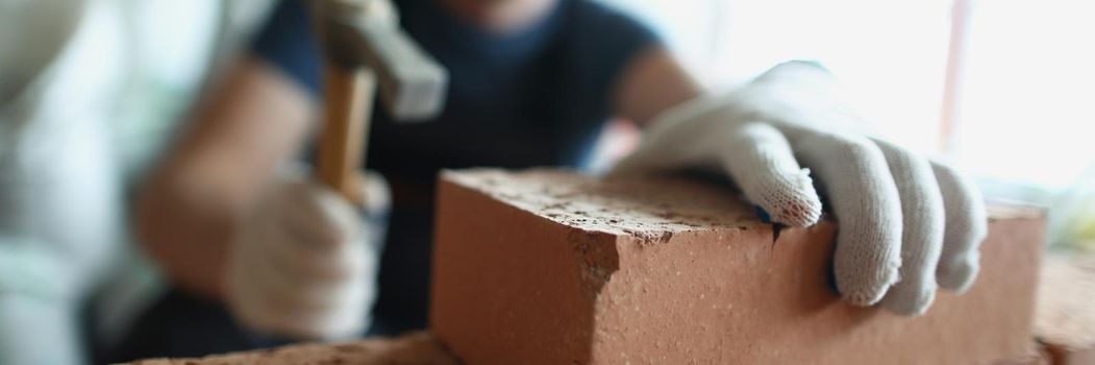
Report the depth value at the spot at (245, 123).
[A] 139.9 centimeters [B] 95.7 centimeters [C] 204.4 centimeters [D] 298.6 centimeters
B
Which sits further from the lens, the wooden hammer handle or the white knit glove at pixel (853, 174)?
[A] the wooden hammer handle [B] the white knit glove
A
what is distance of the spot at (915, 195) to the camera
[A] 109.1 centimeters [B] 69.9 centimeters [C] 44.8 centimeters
C
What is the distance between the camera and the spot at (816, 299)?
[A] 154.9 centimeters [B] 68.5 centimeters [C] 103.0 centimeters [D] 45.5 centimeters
D
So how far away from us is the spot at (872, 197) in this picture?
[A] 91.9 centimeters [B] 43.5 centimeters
B
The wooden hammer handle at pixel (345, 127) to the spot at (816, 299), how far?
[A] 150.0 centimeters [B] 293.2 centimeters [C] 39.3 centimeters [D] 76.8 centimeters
C
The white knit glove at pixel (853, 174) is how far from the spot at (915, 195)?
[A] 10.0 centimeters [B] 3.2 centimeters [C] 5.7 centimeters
B
